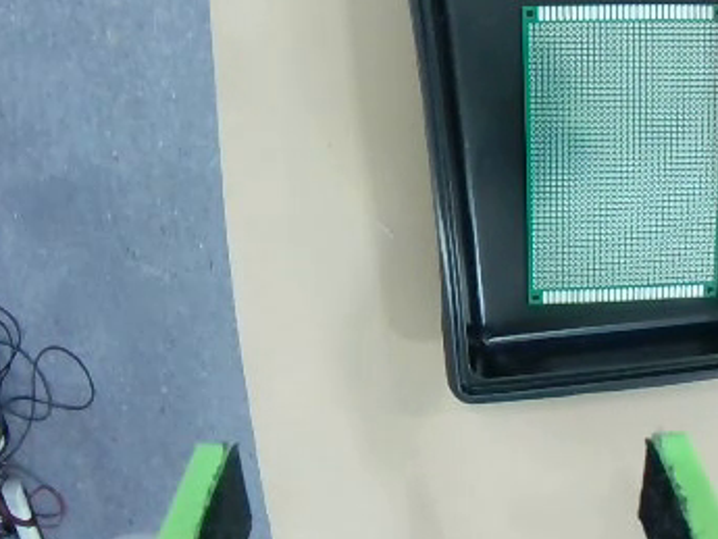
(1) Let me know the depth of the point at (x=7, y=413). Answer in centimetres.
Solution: Around 150.1cm.
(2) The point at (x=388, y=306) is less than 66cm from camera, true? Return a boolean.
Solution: True
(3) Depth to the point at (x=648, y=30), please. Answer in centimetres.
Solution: 25.4cm or so.
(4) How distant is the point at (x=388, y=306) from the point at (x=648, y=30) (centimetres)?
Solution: 15.3cm
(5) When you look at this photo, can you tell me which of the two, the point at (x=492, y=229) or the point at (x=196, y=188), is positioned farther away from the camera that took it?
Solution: Looks like the point at (x=196, y=188).
